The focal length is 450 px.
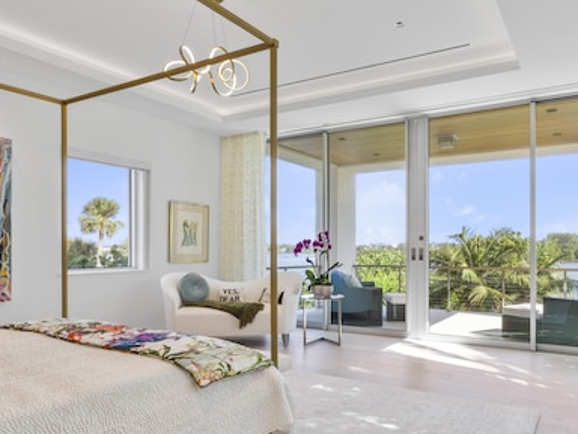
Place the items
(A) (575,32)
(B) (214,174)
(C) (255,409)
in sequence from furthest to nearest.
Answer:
(B) (214,174), (A) (575,32), (C) (255,409)

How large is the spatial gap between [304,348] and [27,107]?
3464 mm

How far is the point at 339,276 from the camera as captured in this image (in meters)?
5.58

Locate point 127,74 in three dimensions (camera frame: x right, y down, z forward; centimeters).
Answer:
(-155, -138, 486)

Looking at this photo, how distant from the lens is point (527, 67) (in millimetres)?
3672

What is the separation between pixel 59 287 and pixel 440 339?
3968 millimetres

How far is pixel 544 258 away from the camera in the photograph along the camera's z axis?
4272mm

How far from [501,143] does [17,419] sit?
4721mm

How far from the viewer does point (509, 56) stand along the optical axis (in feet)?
12.4

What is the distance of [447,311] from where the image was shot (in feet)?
16.0

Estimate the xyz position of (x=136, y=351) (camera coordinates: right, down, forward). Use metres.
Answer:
(-0.64, 0.58, 1.99)

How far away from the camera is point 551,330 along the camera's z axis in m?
4.18

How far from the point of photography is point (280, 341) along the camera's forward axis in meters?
4.98

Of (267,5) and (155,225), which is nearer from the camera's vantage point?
(267,5)

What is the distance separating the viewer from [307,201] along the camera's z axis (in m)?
6.12

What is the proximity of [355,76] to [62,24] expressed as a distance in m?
2.49

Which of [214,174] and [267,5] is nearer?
[267,5]

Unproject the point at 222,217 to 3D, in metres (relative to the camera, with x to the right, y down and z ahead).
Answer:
(-0.88, 0.03, 6.36)

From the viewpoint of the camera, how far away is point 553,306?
4193mm

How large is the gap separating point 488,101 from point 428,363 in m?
2.77

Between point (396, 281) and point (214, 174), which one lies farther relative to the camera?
point (214, 174)

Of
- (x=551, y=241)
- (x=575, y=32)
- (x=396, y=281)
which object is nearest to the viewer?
(x=575, y=32)

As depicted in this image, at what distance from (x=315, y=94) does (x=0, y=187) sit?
3065mm
